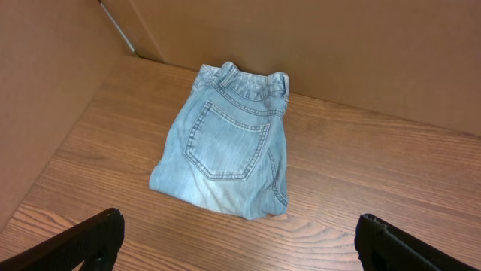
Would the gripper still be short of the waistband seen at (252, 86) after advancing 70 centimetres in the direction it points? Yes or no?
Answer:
no
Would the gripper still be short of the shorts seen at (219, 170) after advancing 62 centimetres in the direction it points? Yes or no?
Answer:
no
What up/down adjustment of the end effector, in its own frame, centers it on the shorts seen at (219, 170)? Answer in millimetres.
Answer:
158 millimetres down
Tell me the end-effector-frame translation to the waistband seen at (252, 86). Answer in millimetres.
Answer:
23 millimetres right, 54 millimetres down, 417 millimetres forward
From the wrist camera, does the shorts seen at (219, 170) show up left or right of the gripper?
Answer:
left
